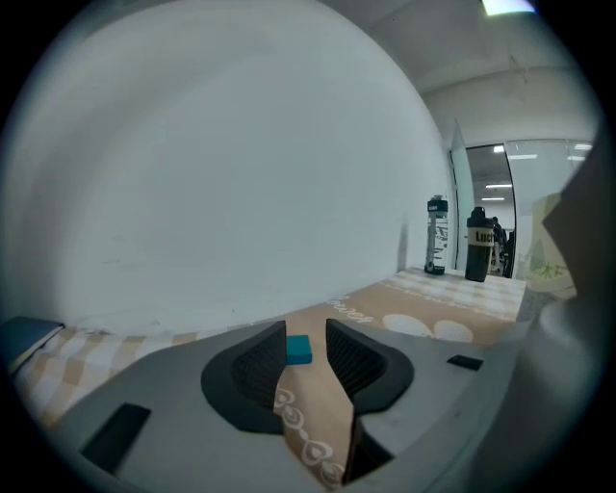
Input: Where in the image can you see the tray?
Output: No tray visible
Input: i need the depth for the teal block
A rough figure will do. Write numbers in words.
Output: Fifteen centimetres
